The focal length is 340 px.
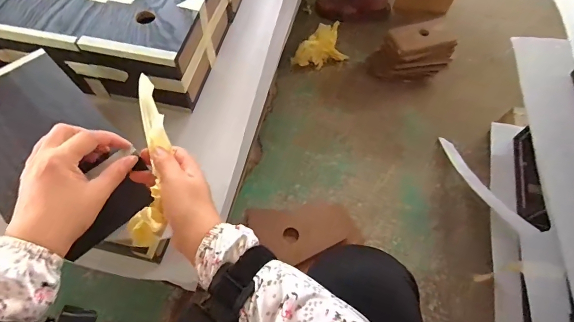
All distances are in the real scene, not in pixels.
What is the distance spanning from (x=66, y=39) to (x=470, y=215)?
2.910 feet

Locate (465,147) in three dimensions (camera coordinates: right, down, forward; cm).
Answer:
(49.6, -3.9, 95.7)

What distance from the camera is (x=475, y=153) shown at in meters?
0.937

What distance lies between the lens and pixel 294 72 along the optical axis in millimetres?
1088

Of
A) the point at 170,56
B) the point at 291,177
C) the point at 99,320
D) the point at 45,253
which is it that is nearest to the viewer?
the point at 45,253

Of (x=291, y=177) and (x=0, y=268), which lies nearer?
(x=0, y=268)

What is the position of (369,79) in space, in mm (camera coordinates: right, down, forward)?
(258, -256, 1075)

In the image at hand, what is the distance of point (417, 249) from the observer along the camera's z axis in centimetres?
81.3

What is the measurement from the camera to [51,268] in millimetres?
284

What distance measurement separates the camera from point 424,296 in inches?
30.89

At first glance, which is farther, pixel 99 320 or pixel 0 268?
pixel 99 320

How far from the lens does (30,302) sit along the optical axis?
10.30 inches

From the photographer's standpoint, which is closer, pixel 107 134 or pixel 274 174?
pixel 107 134

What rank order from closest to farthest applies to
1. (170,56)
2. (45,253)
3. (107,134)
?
1. (45,253)
2. (107,134)
3. (170,56)

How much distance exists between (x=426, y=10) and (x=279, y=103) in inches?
27.64

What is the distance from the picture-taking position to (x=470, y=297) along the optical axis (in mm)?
750

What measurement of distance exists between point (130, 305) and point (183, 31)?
1.872ft

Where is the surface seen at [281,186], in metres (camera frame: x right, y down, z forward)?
(-0.015, 0.065, 0.886)

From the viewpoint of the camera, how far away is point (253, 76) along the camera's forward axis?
1.858ft

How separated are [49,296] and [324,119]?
0.811 metres

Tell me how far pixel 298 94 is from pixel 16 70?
727mm

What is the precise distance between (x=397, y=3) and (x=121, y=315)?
51.03 inches

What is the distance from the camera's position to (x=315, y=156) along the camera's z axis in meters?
0.934
